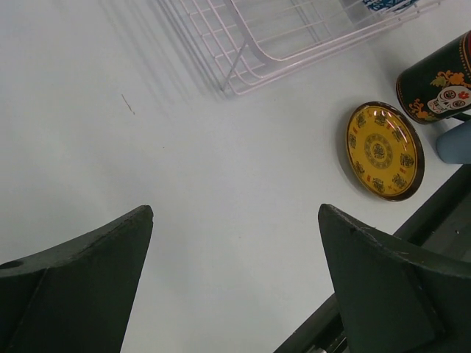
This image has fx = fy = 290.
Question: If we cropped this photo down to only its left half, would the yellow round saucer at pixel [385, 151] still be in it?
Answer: no

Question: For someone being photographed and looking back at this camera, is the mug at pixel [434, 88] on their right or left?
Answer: left

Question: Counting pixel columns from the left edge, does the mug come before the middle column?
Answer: no

